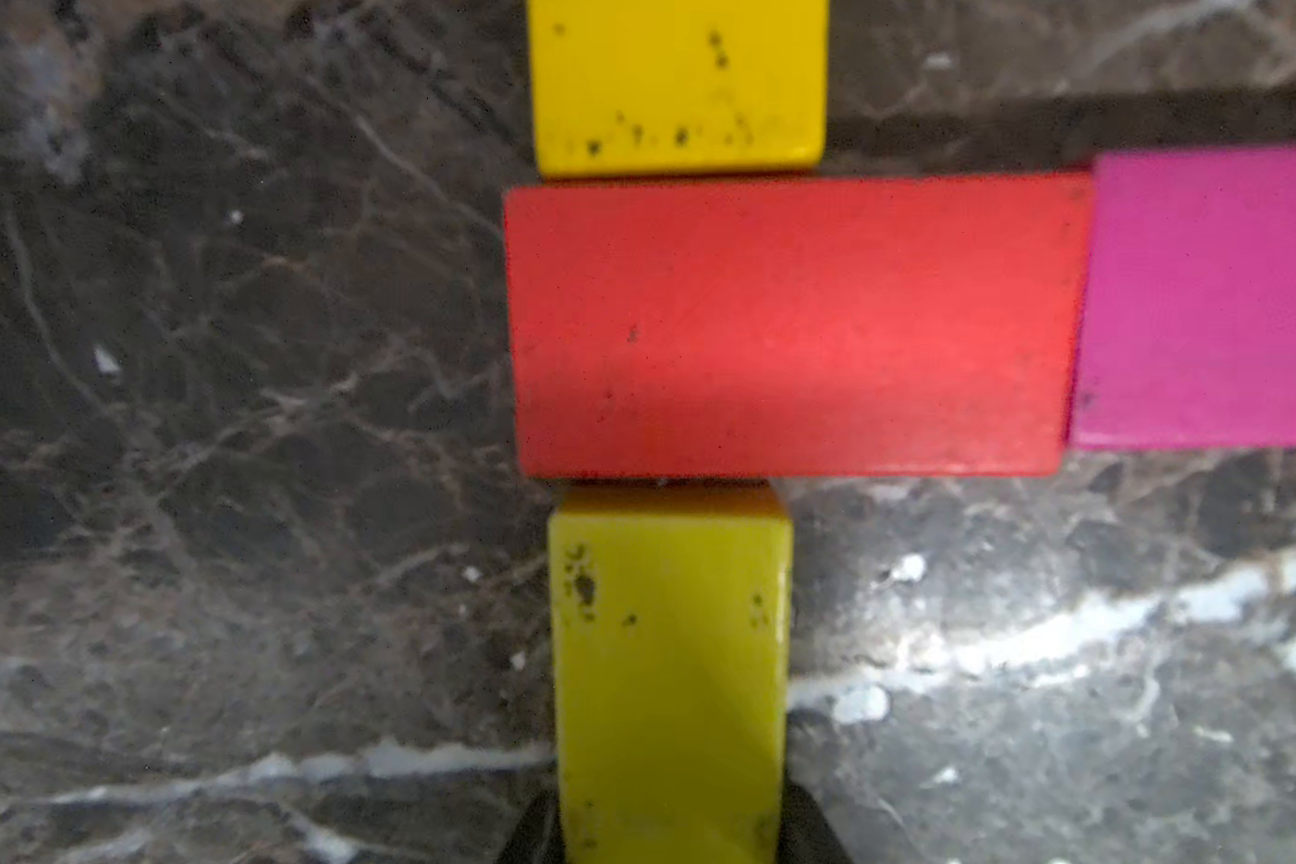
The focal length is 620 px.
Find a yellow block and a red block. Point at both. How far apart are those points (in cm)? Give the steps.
Yellow block: pixel (671, 564), depth ~ 7.2 cm
Red block: pixel (776, 325), depth ~ 6.6 cm
Difference across the image ~ 2.7 cm
Depth difference = 7.2 - 6.6 = 0.6 cm
Straight-line distance = sqrt(difference across the image**2 + depth difference**2) = sqrt(2.7**2 + 0.6**2) = 2.8 cm
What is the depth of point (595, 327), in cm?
6.7
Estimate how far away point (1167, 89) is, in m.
0.073
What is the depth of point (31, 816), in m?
0.102
